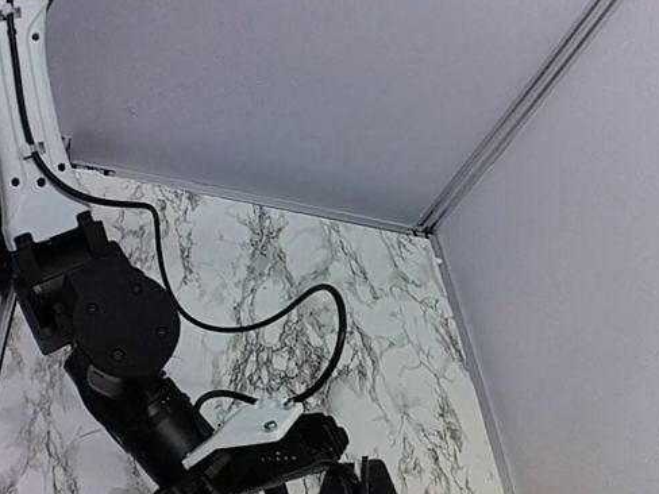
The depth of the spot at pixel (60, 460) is 42 cm.
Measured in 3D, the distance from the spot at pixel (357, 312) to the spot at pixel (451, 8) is 50 cm.
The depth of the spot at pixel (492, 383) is 74 cm.
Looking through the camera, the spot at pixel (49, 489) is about 39 cm away.
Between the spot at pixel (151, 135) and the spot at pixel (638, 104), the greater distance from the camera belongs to the spot at pixel (151, 135).
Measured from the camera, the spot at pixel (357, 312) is 73 cm away.
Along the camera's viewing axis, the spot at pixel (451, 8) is 62 cm out.
